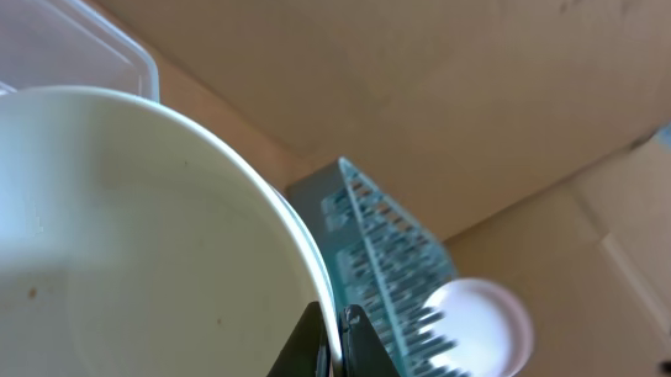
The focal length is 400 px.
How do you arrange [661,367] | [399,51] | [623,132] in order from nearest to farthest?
[661,367]
[399,51]
[623,132]

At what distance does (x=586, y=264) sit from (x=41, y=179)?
1232 mm

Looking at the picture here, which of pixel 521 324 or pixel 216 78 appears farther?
pixel 521 324

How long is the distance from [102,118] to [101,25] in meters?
0.250

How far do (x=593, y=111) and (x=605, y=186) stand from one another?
0.966ft

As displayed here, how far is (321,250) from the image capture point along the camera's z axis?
57.8cm

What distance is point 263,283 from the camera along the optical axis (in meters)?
0.116

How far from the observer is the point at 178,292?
0.126m

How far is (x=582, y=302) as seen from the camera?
1039mm

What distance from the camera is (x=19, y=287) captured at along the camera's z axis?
0.121m

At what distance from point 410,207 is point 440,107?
1.110 feet

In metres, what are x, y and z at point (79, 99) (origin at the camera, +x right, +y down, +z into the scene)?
(-0.069, -0.024, 0.106)

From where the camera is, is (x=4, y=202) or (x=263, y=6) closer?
(x=4, y=202)

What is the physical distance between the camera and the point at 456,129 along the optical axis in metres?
0.859

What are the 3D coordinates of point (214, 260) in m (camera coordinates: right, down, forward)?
(-0.037, 0.022, 0.121)

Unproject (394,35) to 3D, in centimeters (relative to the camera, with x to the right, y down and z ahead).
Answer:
(9.4, -24.6, 63.6)

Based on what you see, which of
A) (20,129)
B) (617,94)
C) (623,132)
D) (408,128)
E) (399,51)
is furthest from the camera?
(623,132)

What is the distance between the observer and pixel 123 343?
127 millimetres

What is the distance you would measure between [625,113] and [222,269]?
1152 millimetres

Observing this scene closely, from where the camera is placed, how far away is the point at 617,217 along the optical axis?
106.9 cm

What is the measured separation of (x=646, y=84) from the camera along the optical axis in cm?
90.2

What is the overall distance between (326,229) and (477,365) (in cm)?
37.2

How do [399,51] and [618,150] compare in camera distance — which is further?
[618,150]
